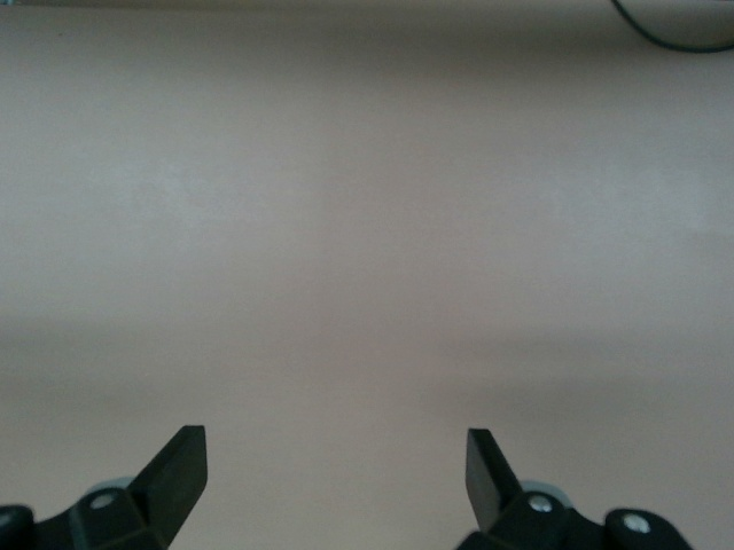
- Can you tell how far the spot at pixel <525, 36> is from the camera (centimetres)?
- It's roughly 54 centimetres from the lens.
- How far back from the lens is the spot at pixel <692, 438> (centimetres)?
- Maybe 58 centimetres.
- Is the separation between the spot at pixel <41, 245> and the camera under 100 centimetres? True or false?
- true
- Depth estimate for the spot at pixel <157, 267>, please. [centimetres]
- 56 centimetres, roughly.
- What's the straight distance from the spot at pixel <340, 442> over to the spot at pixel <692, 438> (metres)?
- Close to 0.46 metres.
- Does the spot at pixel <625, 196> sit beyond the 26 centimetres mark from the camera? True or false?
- true
